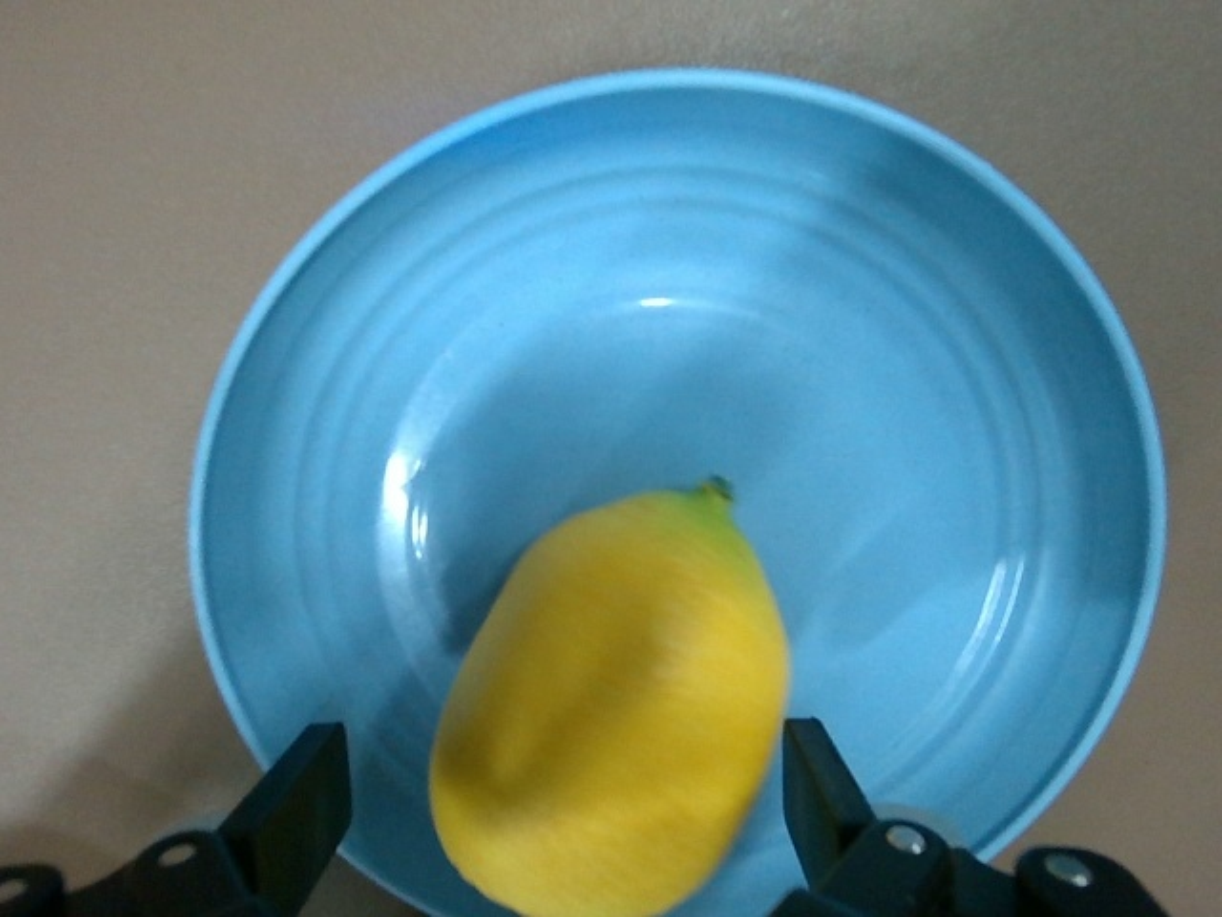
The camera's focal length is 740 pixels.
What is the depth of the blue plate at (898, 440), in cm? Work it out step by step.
Physical size ≈ 19.9 cm
Edge pixels: (189, 539), (1156, 424)
Size in pixels = √((1156 - 189)² + (539 - 424)²) = 974 px
Distance = focal length × physical size / size in pixels = 740 × 19.9 / 974 = 15.1 cm
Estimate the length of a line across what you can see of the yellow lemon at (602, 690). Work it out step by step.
Physical size ≈ 6.4 cm
Edge pixels: (477, 631), (769, 769)
Size in pixels = √((769 - 477)² + (769 - 631)²) = 323 px
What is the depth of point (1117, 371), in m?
0.146
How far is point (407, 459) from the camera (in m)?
0.171
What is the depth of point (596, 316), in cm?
16.0
